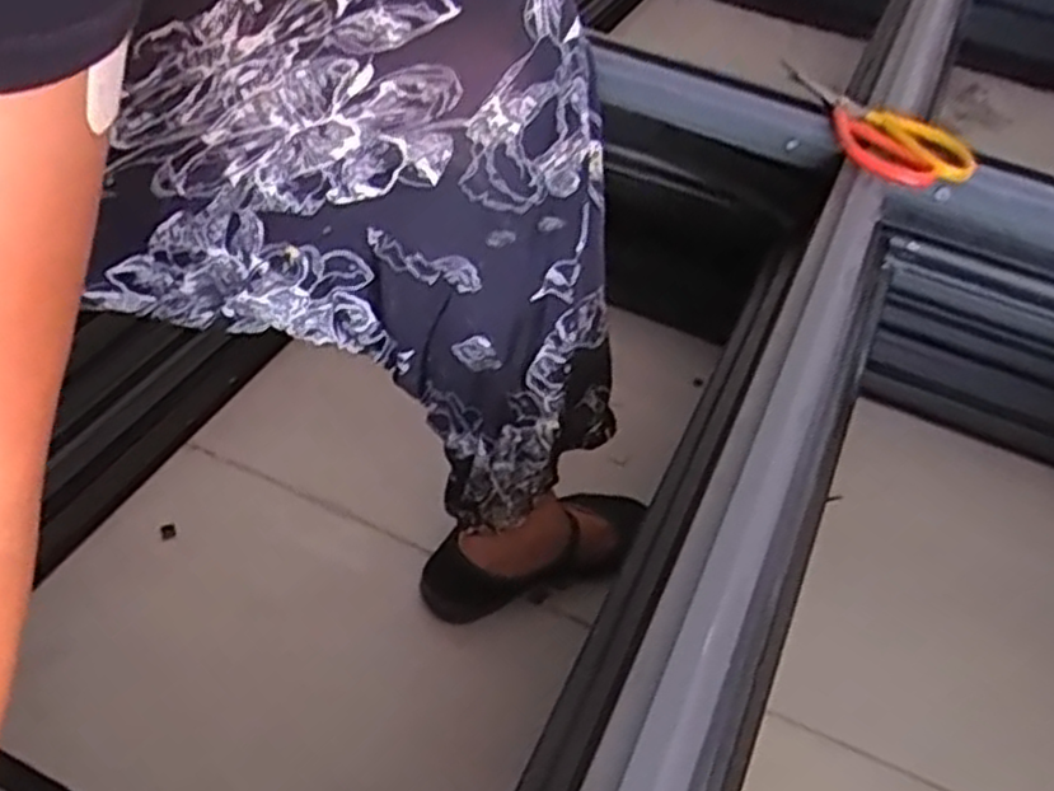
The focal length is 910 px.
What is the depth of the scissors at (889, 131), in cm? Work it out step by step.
Edges: (789, 76), (976, 157)
Physical size across the line of sight: about 16.2 cm
Size in the image = sqrt((976 - 789)^2 + (157 - 76)^2) = 204 px
Distance from the camera = focal length * physical size / size in the image = 910 * 16.2 / 204 = 72.3 cm
